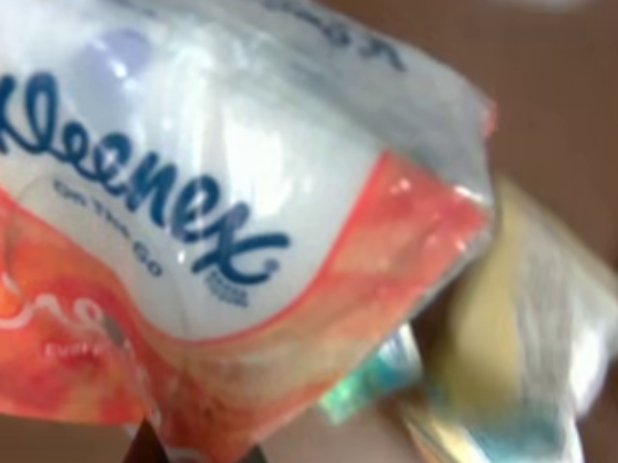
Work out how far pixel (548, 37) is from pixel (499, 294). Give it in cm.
Approx. 20 cm.
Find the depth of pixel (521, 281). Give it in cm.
Approx. 41 cm.
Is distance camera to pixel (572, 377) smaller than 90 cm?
Yes.
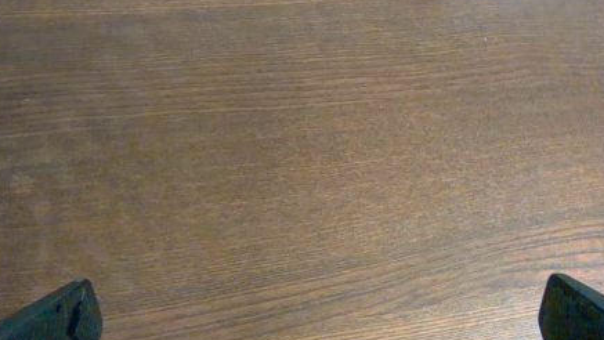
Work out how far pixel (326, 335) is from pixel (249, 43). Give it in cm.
Approx. 25 cm.
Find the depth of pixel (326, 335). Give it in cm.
Approx. 33 cm.
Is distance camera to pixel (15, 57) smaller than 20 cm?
No.
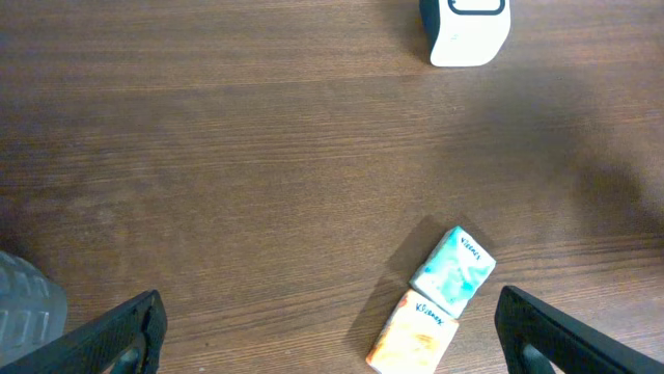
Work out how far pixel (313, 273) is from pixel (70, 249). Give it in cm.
Approx. 23 cm.
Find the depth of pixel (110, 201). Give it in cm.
Approx. 34 cm.
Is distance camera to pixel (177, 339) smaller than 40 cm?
Yes.
